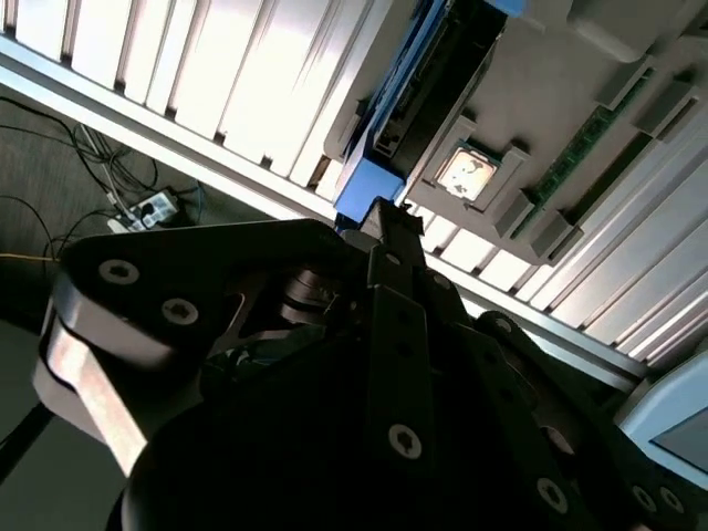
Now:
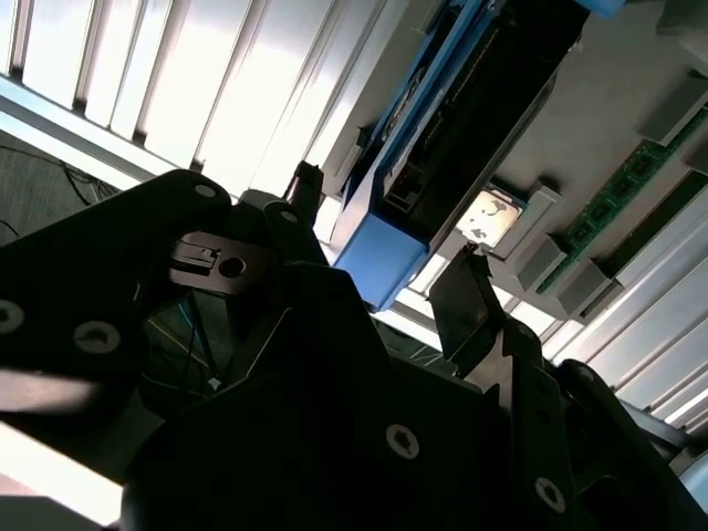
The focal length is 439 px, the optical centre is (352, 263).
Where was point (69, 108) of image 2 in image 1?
[110, 89]
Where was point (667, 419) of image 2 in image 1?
[631, 353]
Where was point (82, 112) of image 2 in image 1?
[122, 92]
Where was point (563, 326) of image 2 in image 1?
[538, 270]
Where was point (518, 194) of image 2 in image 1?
[493, 154]
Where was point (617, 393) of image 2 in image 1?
[587, 330]
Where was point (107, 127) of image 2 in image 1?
[143, 104]
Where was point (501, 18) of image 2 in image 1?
[449, 17]
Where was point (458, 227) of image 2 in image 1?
[442, 183]
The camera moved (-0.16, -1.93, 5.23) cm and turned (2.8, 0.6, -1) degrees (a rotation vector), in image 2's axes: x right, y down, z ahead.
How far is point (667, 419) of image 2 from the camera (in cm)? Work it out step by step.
In image 1: (631, 353)
Lens distortion: small
Corrected for the turn = (631, 353) rotated by (-2.8, -0.6, 1) degrees = (626, 380)
Disparity in x = 626 - 667 = -41 px
Pixels from centre = 626 - 352 = 274 px
Depth = (focal length * move right - pixels from centre * move ahead) / disparity = (439 * (-0.16) - 274 * 5.23) / (-41) = (-70.24 - 1433.02) / (-41) = -1503.26 / (-41) = 36.7 cm
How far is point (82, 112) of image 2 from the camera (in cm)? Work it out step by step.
In image 1: (122, 92)
Lens distortion: small
Corrected for the turn = (122, 92) rotated by (-2.8, -0.6, 1) degrees = (123, 111)
Disparity in x = 123 - 82 = 41 px
Pixels from centre = 123 - 352 = -229 px
Depth = (focal length * move right - pixels from centre * move ahead) / disparity = (439 * (-0.16) - (-229) * 5.23) / 41 = (-70.24 - (-1197.67)) / 41 = 1127.43 / 41 = 27.5 cm
